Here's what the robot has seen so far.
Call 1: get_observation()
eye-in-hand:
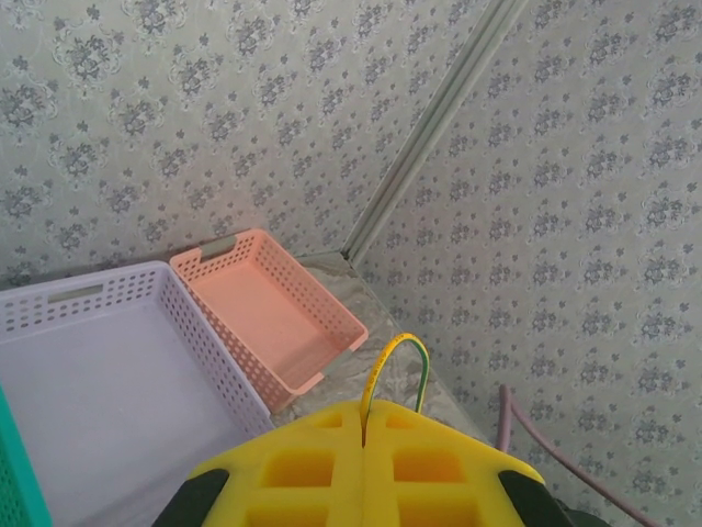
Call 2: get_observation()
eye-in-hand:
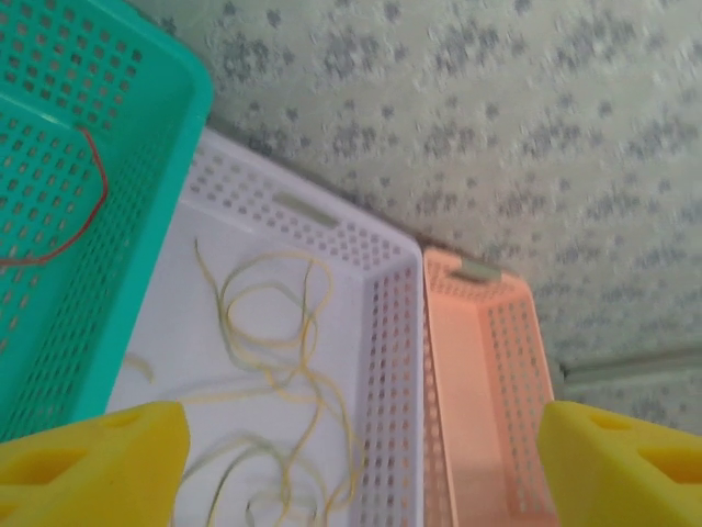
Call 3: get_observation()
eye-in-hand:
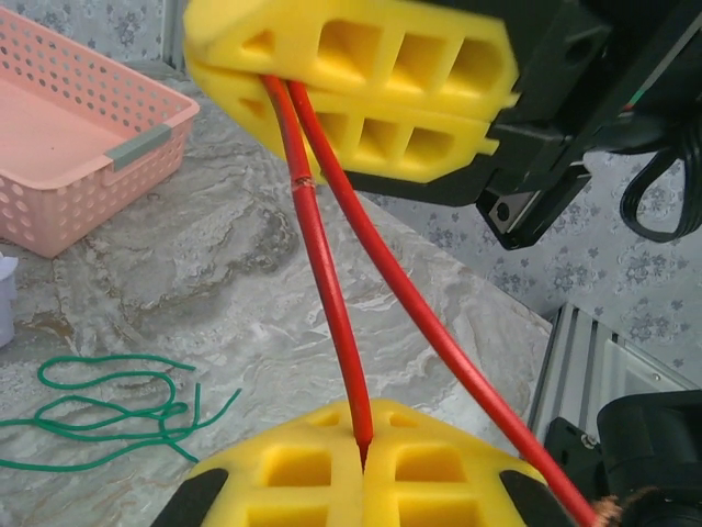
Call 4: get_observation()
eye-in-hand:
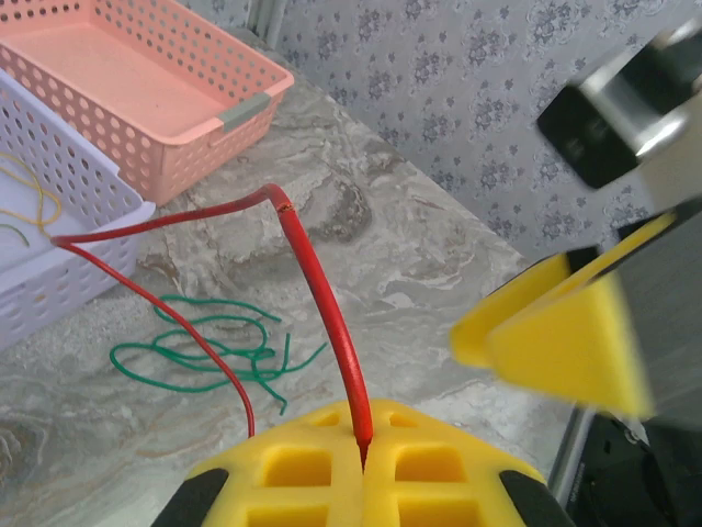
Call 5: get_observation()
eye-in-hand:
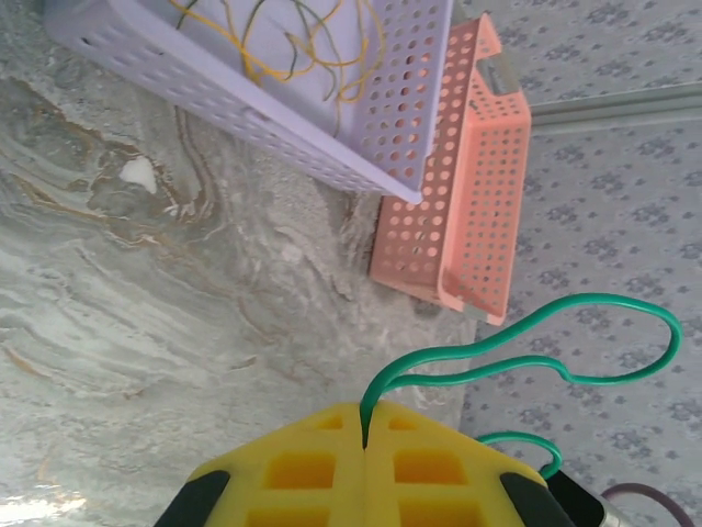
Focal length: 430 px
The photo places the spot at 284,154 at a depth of 31 centimetres.
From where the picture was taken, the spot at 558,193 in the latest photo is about 76 centimetres away.
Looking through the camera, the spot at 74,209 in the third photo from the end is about 34 centimetres away.
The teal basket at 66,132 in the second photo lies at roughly 33 centimetres from the camera.
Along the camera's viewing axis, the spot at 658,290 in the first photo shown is 65 centimetres out.
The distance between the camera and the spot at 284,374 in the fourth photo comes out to 34 centimetres.
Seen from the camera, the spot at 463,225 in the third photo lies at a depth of 62 centimetres.
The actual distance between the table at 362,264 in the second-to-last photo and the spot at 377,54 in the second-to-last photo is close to 39 centimetres.
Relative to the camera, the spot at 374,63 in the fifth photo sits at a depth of 39 centimetres.
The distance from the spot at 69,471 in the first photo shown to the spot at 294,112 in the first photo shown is 55 centimetres.
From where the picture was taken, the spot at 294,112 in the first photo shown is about 67 centimetres away.
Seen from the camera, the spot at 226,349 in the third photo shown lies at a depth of 35 centimetres.
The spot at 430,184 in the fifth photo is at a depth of 41 centimetres.
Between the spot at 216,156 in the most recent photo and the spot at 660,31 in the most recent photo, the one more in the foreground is the spot at 216,156 in the most recent photo.
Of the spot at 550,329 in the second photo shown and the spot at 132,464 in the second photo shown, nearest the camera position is the spot at 132,464 in the second photo shown.
